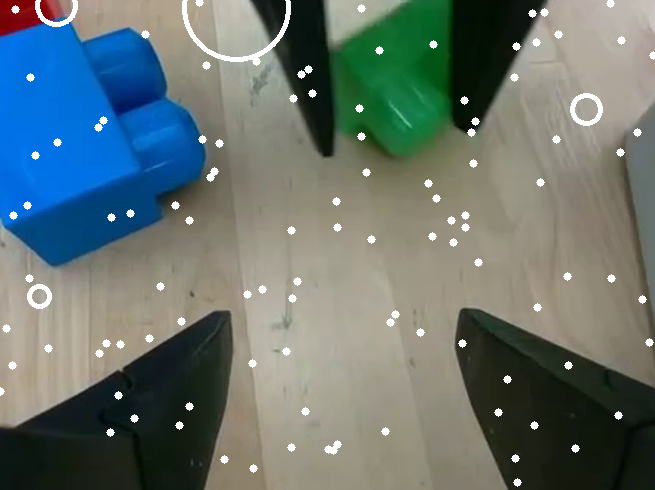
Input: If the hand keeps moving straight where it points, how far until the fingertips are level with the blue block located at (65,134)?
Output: 40 mm
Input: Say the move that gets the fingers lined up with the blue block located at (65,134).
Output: left 76 mm, up 38 mm
